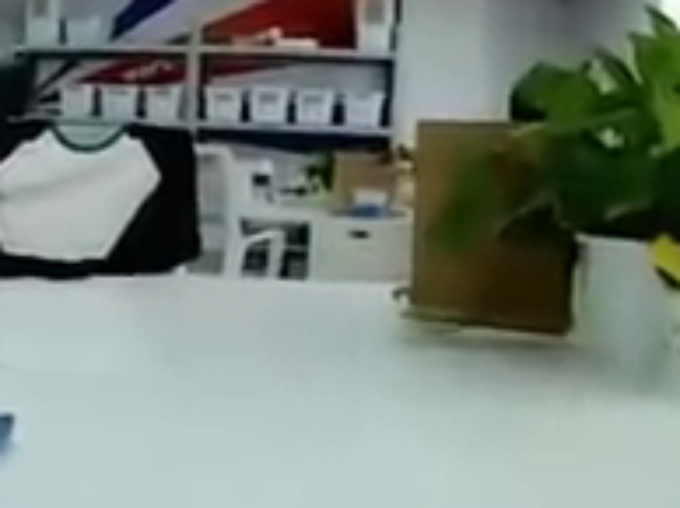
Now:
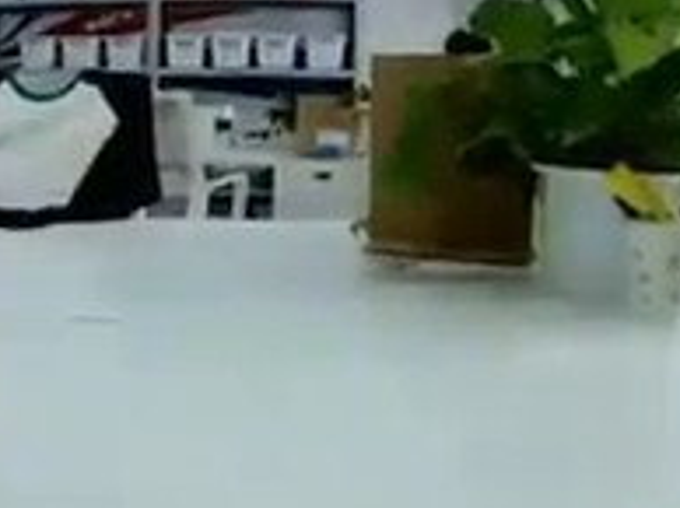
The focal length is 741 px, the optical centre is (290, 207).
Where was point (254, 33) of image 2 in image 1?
[292, 88]
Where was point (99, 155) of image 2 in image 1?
[140, 210]
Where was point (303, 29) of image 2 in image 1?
[341, 85]
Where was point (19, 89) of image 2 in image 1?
[62, 139]
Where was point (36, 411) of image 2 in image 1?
[83, 471]
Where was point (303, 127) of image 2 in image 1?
[339, 185]
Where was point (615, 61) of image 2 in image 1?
[660, 133]
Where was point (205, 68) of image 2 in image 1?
[242, 121]
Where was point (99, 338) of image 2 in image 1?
[144, 397]
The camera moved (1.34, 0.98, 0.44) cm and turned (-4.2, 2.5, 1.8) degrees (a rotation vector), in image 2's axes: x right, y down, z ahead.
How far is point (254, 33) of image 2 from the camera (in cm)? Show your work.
Same point in image 1: (292, 88)
Lens distortion: small
With the camera's turn undone = (292, 88) rotated by (4.2, -2.5, -1.8) degrees = (255, 32)
Parallax in x = 255 − 254 = 1 px, too small to triangulate
Depth ≈ 514.3 cm
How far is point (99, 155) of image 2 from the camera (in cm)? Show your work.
Same point in image 1: (140, 210)
Lens distortion: small
With the camera's turn undone = (140, 210) rotated by (4.2, -2.5, -1.8) degrees = (105, 161)
Parallax in x = 105 − 99 = 6 px, too small to triangulate
Depth ≈ 125.6 cm
